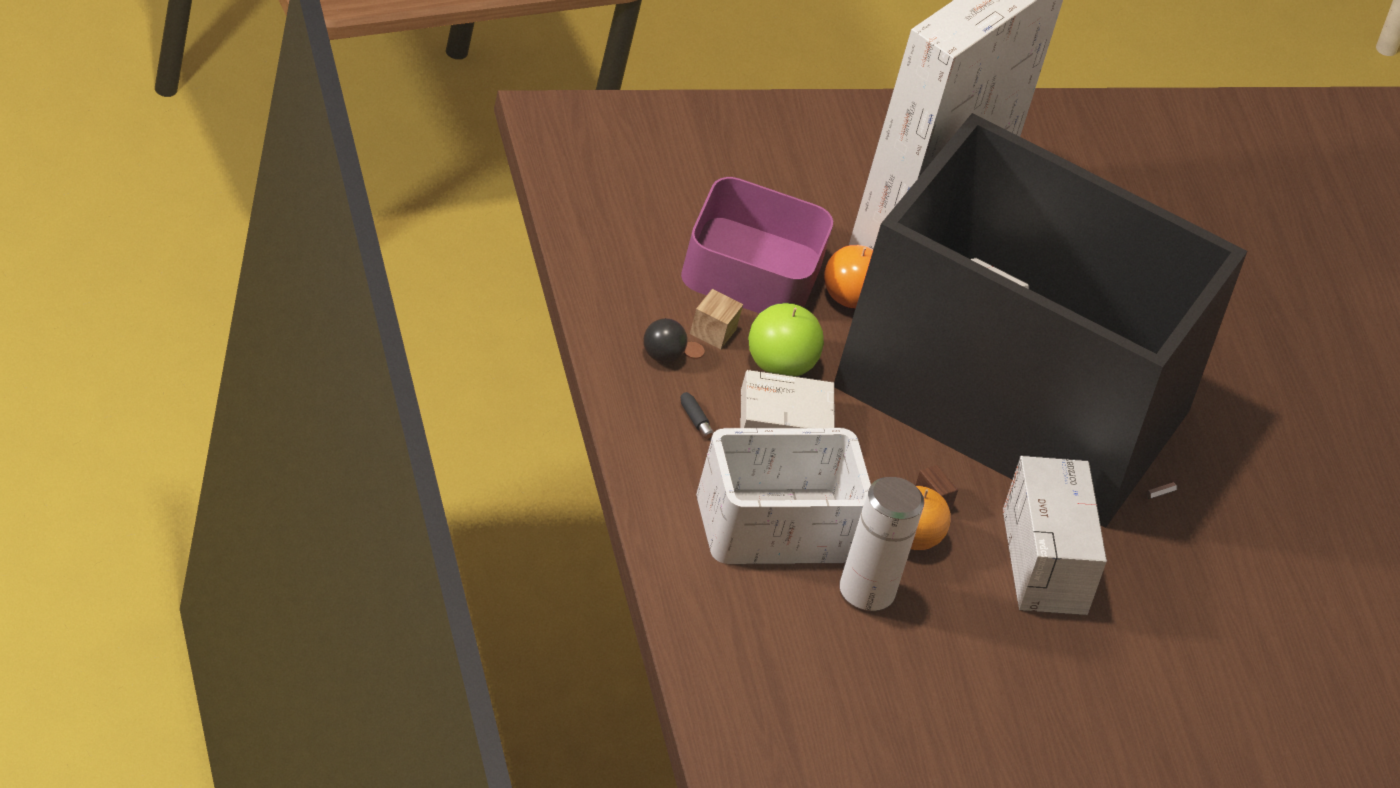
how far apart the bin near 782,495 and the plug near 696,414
About 0.12 meters.
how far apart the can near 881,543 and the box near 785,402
About 0.25 meters.
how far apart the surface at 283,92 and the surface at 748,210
About 0.48 meters.
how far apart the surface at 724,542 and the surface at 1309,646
About 0.57 meters.
